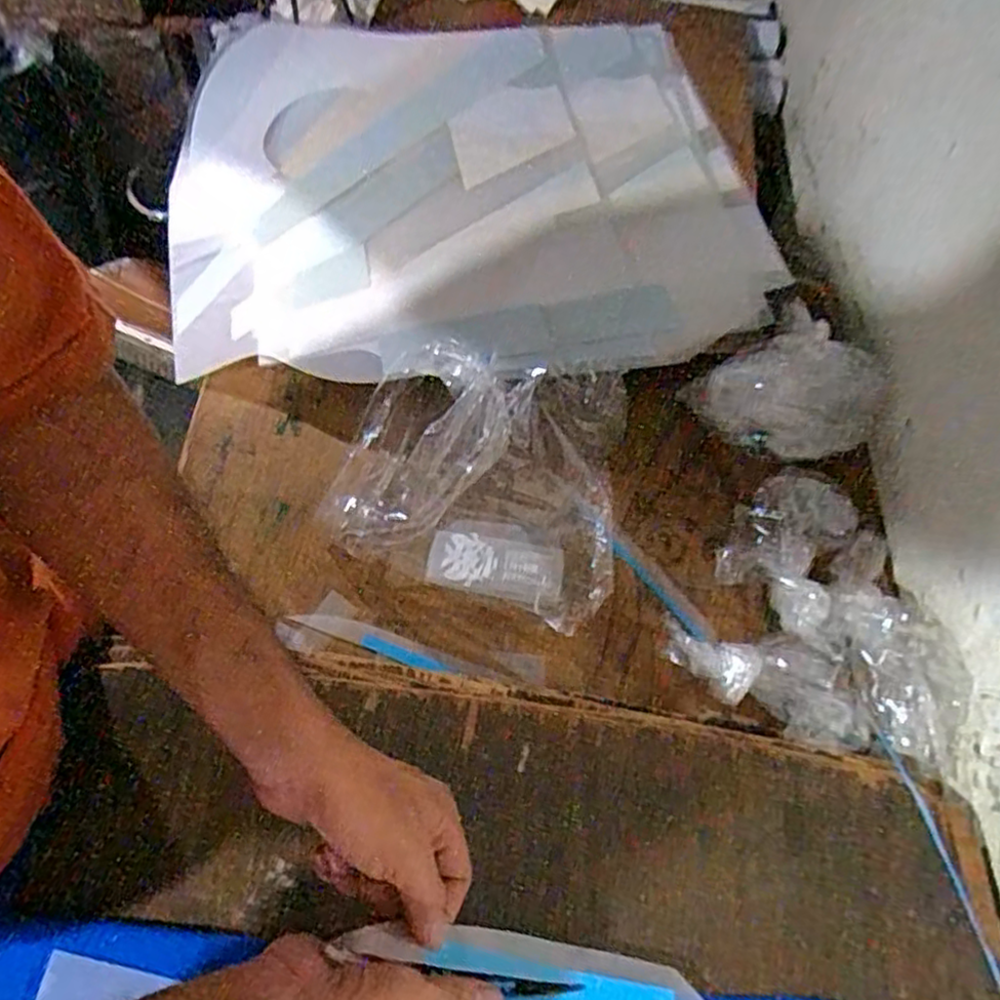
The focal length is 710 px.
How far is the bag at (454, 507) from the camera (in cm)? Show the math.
Edges: (329, 490), (613, 584)
Actual span ≈ 23.3 cm
Span in the image = √((613 - 329)² + (584 - 490)²) = 299 px
Depth = focal length × actual span / span in the image = 710 × 23.3 / 299 = 55.3 cm
